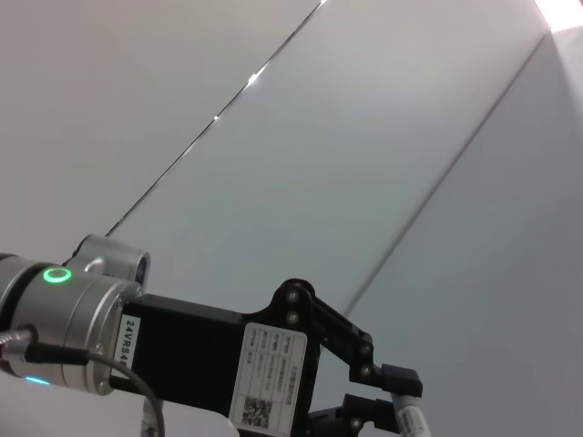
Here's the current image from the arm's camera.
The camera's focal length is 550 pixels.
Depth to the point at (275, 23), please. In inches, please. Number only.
31.6
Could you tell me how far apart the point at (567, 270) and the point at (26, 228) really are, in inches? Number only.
25.5
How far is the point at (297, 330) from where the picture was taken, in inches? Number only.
10.6
